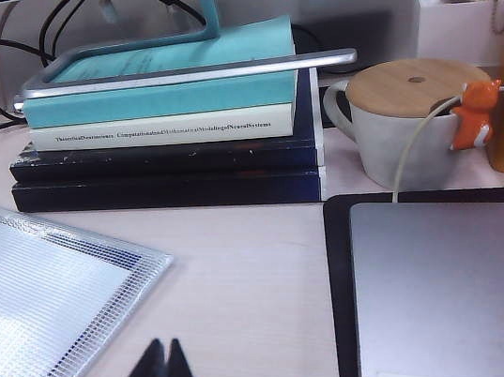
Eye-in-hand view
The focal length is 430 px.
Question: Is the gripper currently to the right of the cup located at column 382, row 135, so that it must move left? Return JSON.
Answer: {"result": false}

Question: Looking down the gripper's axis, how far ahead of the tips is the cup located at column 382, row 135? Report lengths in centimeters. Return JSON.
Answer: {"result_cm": 24.3}

